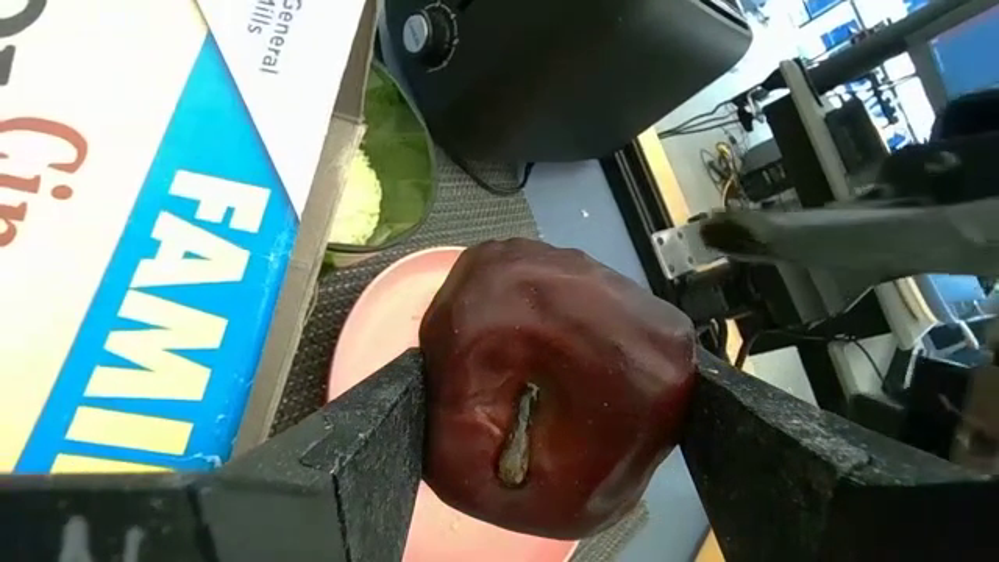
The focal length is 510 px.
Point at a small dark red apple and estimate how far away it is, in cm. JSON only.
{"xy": [556, 345], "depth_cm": 8.8}
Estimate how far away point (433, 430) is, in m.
0.094
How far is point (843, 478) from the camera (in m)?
0.055
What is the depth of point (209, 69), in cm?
9.2
